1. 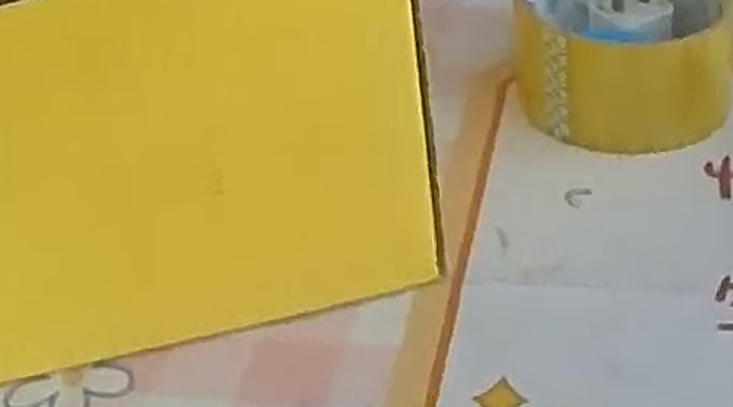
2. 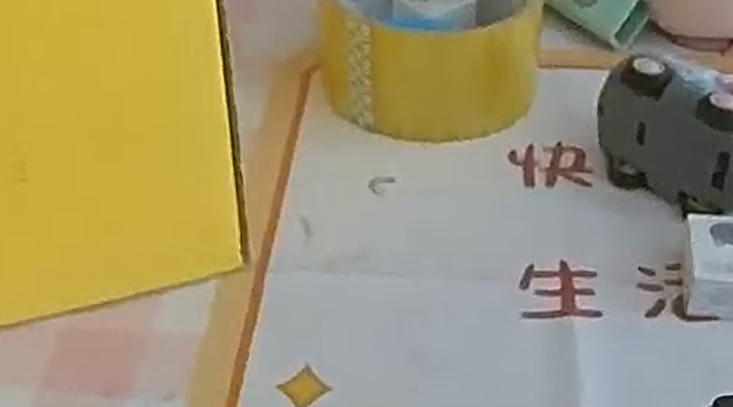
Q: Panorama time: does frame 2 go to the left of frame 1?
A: No.
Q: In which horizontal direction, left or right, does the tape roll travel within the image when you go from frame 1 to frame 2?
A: Left.
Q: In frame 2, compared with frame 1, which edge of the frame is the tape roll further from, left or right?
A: Right.
